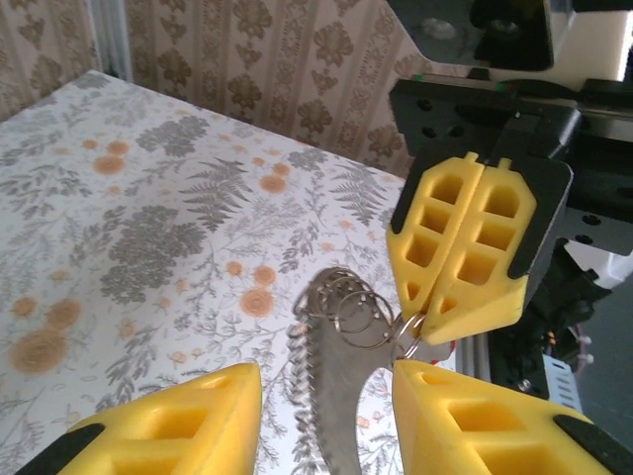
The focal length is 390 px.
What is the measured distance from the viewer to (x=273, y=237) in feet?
1.756

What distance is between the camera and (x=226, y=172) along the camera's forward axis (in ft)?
1.964

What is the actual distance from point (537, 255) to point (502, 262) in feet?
0.033

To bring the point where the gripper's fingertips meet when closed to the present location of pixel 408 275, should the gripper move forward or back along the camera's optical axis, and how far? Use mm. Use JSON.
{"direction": "forward", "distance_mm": 43}

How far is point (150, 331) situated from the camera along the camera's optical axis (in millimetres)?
410

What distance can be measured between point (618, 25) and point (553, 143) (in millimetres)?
34

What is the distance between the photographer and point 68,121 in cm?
59.2

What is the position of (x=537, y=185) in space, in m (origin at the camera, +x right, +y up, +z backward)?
(0.069, 0.017, -0.122)

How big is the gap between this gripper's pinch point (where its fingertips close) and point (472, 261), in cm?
6.7

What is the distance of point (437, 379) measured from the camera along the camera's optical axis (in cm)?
7.9

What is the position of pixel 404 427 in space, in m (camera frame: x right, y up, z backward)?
(0.018, -0.041, -0.083)

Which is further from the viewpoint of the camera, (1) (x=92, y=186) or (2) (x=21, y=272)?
(1) (x=92, y=186)

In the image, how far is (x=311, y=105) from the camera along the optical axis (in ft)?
2.333

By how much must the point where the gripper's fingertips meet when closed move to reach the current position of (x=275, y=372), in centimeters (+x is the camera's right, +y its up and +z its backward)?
(-4.9, -11.0, -31.8)

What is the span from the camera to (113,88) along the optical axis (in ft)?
2.207

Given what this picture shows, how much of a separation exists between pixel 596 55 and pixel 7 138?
68.1 centimetres

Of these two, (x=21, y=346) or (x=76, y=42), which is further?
(x=76, y=42)

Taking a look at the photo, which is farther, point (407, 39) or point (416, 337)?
point (407, 39)

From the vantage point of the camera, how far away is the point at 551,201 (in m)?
0.119

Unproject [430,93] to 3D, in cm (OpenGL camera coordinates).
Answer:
(4.4, 5.7, -15.1)

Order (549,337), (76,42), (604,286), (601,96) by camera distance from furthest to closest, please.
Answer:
1. (76,42)
2. (549,337)
3. (604,286)
4. (601,96)

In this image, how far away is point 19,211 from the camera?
1.531 ft

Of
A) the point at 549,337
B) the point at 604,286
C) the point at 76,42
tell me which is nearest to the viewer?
the point at 604,286

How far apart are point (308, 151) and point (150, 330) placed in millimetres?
404

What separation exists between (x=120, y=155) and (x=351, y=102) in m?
0.392

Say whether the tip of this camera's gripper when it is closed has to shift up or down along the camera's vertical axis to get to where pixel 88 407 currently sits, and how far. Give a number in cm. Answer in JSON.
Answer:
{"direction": "down", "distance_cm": 12.3}

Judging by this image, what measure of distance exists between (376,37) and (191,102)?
0.389m
